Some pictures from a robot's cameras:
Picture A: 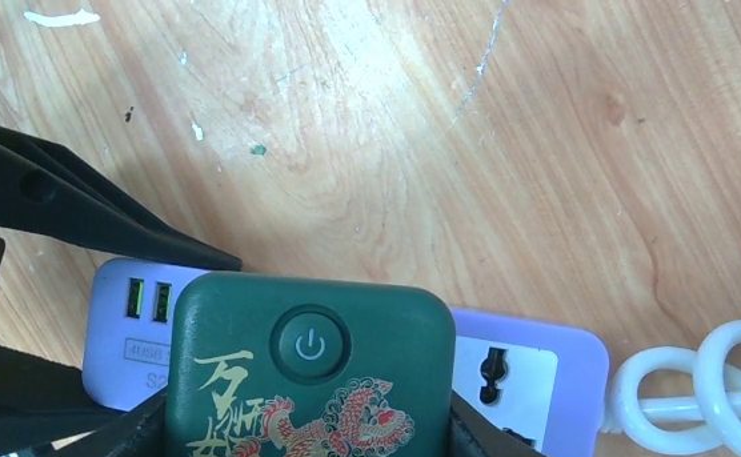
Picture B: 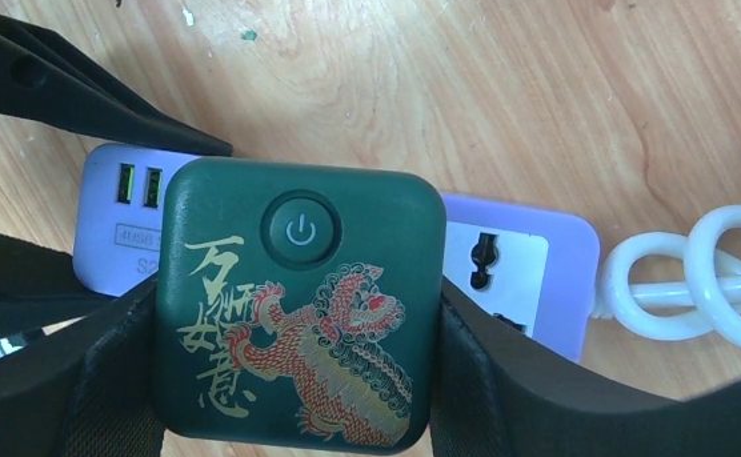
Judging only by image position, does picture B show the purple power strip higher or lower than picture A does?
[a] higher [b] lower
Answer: [a] higher
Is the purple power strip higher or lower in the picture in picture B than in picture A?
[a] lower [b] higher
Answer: [b] higher
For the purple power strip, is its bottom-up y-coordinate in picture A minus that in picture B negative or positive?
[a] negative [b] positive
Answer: [a] negative
